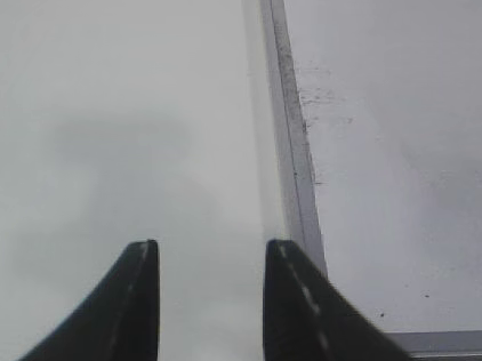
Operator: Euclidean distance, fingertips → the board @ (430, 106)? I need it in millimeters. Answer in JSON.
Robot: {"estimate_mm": 323}
